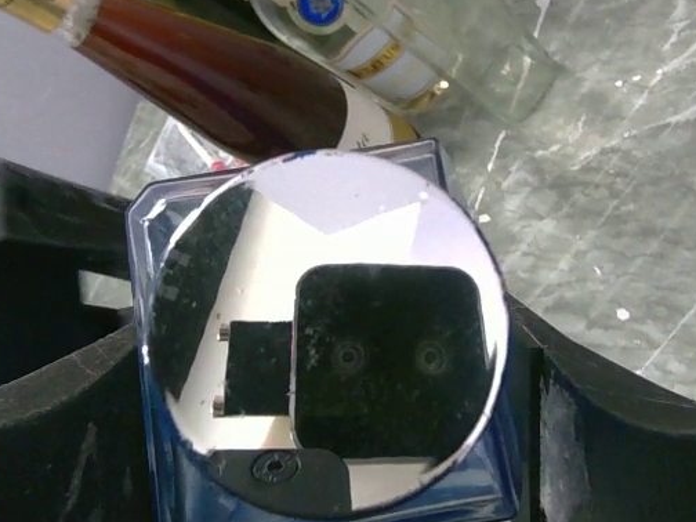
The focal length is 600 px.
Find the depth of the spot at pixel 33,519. Its depth is about 6.8 centimeters.
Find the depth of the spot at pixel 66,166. Its depth is about 72.2 centimeters.
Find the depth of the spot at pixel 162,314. Its depth is about 9.2 centimeters.
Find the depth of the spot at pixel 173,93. Its depth is about 30.4 centimeters.
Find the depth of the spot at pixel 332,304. Its depth is about 9.2 centimeters.
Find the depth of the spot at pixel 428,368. Its depth is about 9.1 centimeters.
